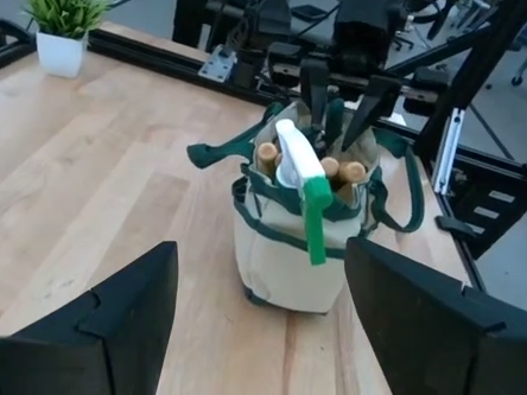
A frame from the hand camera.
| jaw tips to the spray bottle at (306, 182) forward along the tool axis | 12.1 centimetres |
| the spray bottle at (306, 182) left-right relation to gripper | right |
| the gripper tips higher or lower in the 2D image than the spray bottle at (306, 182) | lower |
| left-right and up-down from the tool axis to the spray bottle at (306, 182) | right: 4.0 centimetres, down: 2.2 centimetres |
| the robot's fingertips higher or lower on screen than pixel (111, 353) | higher |
